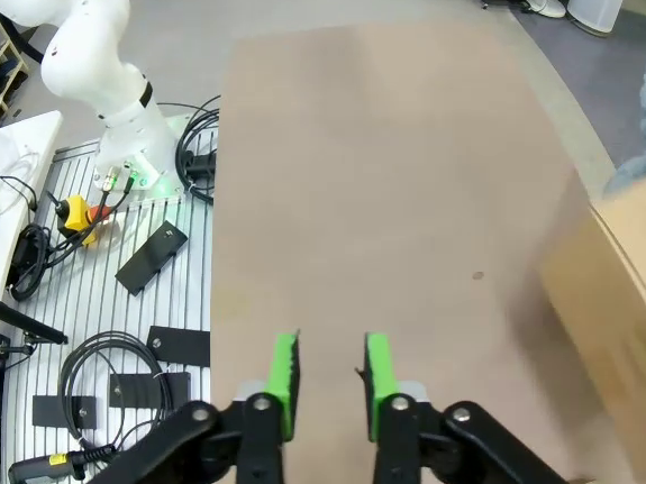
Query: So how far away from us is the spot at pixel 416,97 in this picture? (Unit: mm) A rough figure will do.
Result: Approximately 667 mm.
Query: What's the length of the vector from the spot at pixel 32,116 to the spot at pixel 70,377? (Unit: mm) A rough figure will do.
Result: Somewhere around 2406 mm.
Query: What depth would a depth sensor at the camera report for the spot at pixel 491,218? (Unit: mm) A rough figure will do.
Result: It's 543 mm away.
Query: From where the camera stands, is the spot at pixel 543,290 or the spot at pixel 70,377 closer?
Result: The spot at pixel 543,290 is closest.
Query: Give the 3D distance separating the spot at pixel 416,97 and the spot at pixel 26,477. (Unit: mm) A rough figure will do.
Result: I get 980 mm.
